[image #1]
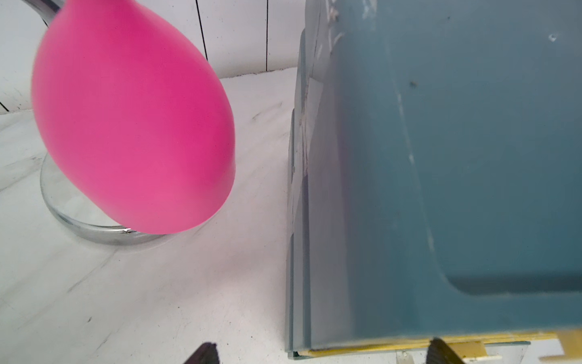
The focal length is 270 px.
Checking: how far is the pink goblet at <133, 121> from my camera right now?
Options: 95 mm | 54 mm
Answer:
95 mm
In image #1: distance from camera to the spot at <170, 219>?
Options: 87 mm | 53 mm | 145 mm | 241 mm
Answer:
145 mm
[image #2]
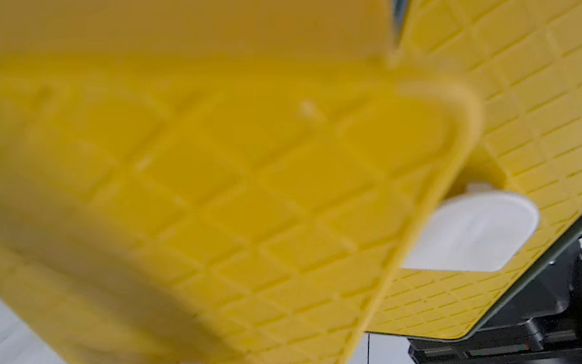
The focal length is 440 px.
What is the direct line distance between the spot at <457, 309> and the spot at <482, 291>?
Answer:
18 mm
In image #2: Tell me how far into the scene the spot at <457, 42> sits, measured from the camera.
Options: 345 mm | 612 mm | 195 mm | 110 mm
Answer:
110 mm
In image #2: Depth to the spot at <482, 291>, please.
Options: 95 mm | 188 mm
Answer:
188 mm
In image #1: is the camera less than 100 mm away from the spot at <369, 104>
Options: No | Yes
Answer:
Yes
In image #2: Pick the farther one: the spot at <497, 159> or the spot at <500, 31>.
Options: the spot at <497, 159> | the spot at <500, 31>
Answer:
the spot at <497, 159>
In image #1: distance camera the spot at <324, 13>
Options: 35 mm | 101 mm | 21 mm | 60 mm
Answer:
101 mm
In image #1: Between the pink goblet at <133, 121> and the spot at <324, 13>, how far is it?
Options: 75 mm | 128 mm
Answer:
75 mm
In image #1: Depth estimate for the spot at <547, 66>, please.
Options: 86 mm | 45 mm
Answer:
86 mm
